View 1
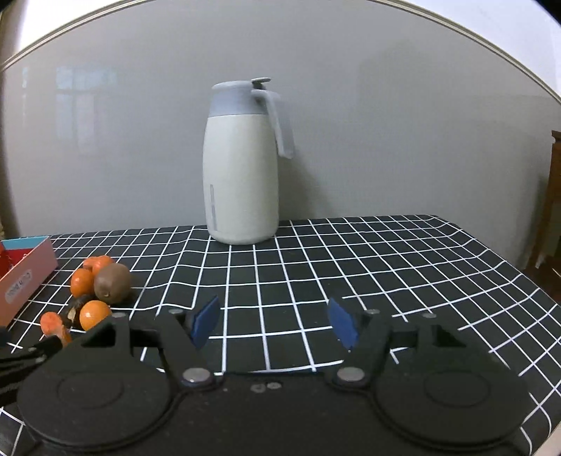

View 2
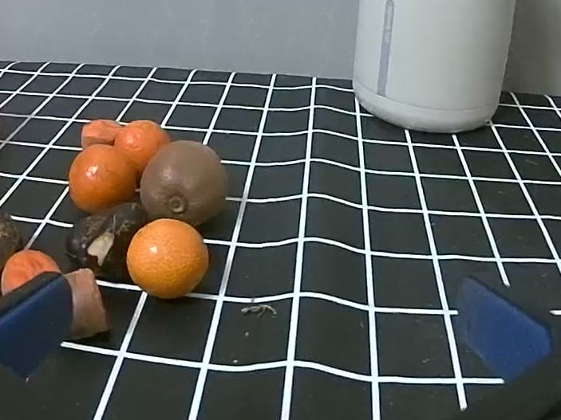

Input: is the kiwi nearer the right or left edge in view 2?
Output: left
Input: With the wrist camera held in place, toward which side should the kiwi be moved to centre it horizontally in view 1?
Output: right
